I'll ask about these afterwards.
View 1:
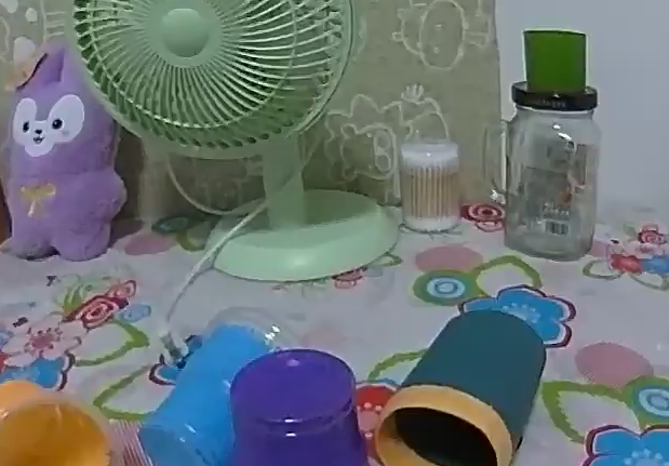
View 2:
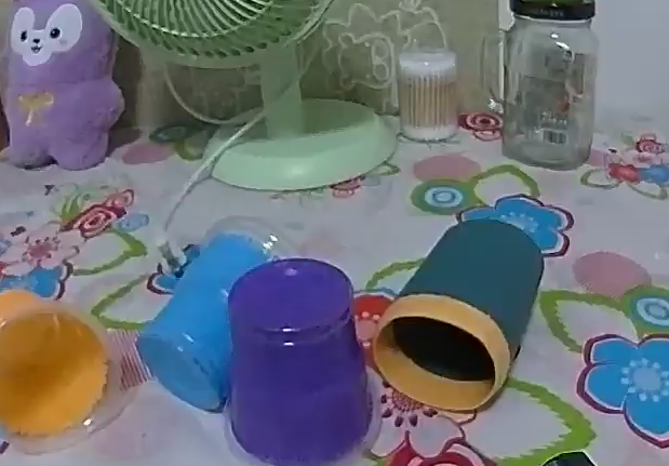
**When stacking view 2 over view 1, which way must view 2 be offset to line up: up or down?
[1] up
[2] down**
[2]

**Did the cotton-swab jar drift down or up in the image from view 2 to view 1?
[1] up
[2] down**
[2]

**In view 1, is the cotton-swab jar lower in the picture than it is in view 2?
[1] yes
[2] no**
[1]

